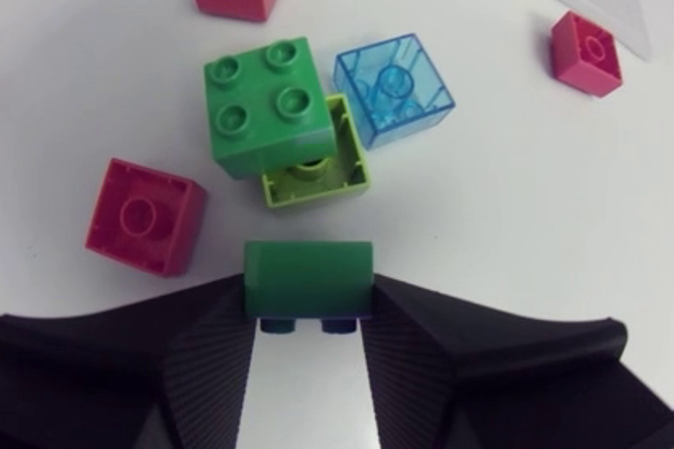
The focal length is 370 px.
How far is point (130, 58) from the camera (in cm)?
14.2
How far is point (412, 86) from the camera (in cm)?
11.9
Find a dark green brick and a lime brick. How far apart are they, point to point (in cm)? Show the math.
Dark green brick: pixel (307, 275), depth ≈ 9.5 cm
Lime brick: pixel (333, 180), depth ≈ 11.5 cm
Gap in the image plane ≈ 2.7 cm
Depth gap = 11.5 - 9.5 = 2.0 cm
Straight-line distance = √(gap in the image plane² + depth gap²) = √(2.7² + 2.0²) = 3.4 cm
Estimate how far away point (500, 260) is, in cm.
12.7
